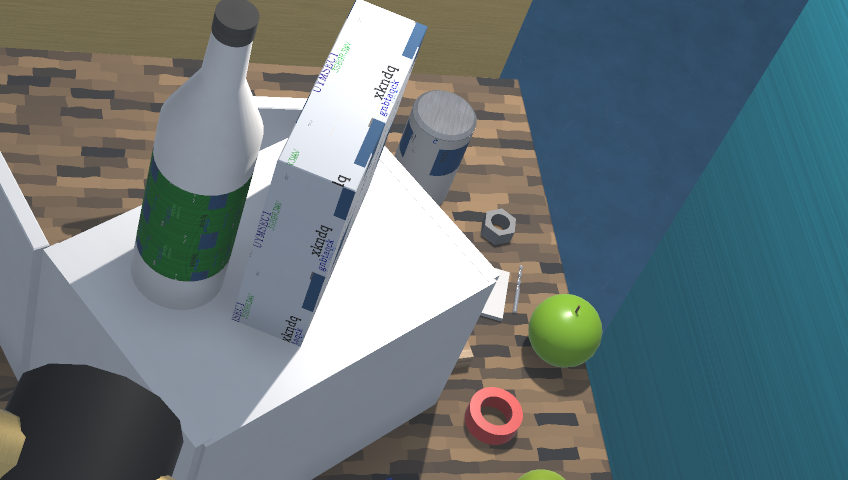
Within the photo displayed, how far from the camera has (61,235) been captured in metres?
1.565

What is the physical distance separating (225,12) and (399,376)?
442mm

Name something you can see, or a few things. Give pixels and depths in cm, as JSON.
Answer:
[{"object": "bottle", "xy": [200, 170], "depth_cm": 116.2}]

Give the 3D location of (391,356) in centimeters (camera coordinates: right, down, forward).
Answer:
(-2.7, 9.8, 136.3)

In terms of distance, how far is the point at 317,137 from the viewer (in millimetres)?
1171

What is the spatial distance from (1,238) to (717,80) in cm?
202.7

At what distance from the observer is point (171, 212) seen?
120.6 centimetres

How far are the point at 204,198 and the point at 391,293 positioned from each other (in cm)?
23.3

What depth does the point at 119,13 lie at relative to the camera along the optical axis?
176.4 cm

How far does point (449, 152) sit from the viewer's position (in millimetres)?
1620

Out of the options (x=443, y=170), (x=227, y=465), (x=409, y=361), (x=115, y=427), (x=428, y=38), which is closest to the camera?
(x=115, y=427)

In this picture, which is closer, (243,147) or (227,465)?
(243,147)

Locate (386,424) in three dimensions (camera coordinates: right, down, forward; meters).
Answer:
(-0.035, 0.170, 1.501)

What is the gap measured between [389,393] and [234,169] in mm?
342

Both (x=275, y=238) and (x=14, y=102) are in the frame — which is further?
(x=14, y=102)

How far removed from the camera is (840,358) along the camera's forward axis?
5.715 feet

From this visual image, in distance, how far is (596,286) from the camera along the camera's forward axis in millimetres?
2762

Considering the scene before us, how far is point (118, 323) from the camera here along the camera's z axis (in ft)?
4.191
